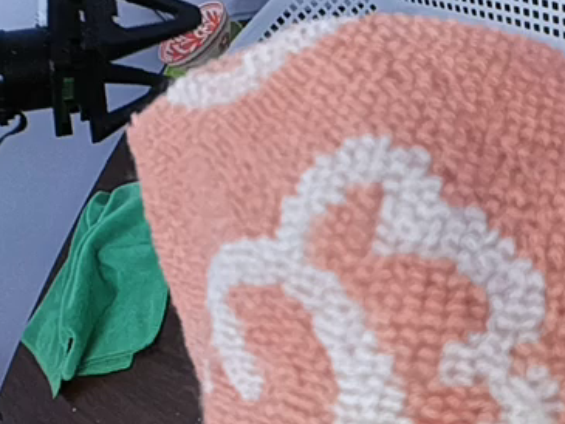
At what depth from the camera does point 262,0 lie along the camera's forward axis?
2.442ft

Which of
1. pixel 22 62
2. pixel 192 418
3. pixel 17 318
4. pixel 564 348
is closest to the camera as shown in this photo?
pixel 564 348

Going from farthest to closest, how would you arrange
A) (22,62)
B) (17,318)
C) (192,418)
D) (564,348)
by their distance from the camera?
1. (17,318)
2. (192,418)
3. (22,62)
4. (564,348)

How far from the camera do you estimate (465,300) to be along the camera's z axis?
40mm

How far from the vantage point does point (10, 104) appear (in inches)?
12.12

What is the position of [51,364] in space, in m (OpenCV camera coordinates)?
(-0.293, 0.188, 0.601)

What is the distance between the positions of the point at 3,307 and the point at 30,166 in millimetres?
218

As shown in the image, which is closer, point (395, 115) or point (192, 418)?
point (395, 115)

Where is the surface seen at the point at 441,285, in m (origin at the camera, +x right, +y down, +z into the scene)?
(0.013, 0.006, 0.041)

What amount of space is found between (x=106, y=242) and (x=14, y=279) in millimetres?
279

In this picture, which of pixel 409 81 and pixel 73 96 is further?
pixel 73 96

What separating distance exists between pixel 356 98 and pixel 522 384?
0.030 metres

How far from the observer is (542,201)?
41mm

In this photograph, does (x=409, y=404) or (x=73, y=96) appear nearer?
(x=409, y=404)

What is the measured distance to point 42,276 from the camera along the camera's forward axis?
771 millimetres

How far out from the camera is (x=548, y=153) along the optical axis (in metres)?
0.043

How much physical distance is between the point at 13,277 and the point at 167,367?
0.388 m

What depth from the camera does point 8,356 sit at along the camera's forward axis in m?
0.739

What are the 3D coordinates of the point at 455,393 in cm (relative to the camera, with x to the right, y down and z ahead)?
(1.4, 1.5, 3.9)

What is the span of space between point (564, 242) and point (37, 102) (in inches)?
13.54

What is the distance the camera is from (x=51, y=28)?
0.294 metres

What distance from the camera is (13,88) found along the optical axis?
0.302 m
